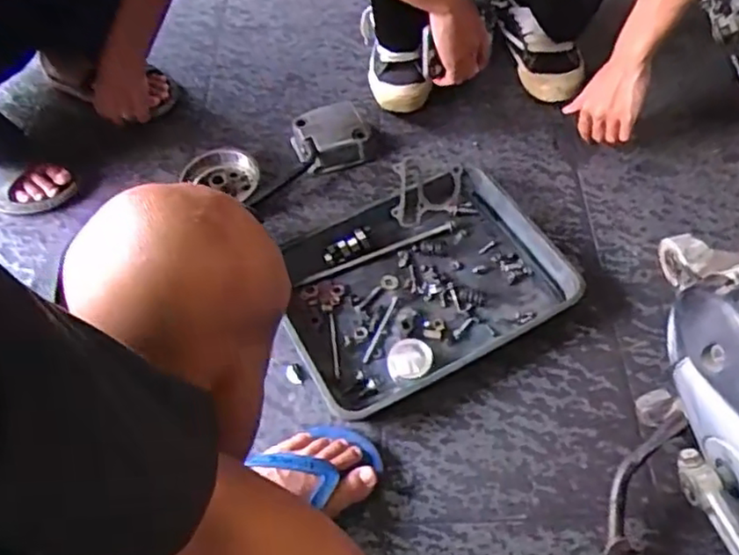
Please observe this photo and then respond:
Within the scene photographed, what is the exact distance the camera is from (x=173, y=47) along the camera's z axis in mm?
1225

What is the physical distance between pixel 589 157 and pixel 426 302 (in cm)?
35.9

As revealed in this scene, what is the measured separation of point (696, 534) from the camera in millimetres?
671

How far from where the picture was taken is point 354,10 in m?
1.216

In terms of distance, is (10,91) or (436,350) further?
(10,91)

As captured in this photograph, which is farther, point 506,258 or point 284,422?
point 506,258

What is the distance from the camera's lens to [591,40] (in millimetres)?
1016

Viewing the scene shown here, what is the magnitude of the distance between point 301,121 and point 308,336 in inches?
13.85

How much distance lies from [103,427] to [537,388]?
55.6cm

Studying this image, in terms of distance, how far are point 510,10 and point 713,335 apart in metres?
0.780

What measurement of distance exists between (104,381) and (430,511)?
0.476 metres

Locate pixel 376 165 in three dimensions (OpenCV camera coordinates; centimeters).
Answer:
(1.1, -17.1, 99.7)

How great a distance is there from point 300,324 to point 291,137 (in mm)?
332

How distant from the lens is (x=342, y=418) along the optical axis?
2.472ft

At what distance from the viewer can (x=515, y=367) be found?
80.1 centimetres

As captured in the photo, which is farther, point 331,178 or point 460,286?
point 331,178

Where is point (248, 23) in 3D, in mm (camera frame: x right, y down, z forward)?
(-229, -480, 1237)

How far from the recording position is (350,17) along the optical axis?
1.213 m

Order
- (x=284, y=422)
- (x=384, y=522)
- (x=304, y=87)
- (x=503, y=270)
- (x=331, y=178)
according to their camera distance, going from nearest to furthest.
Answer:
1. (x=384, y=522)
2. (x=284, y=422)
3. (x=503, y=270)
4. (x=331, y=178)
5. (x=304, y=87)

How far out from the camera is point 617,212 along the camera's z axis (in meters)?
0.913

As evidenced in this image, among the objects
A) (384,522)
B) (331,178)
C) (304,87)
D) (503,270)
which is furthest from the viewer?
(304,87)

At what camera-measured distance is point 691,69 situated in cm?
103.7

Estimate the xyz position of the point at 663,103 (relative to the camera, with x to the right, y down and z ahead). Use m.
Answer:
(0.494, -0.292, 1.082)
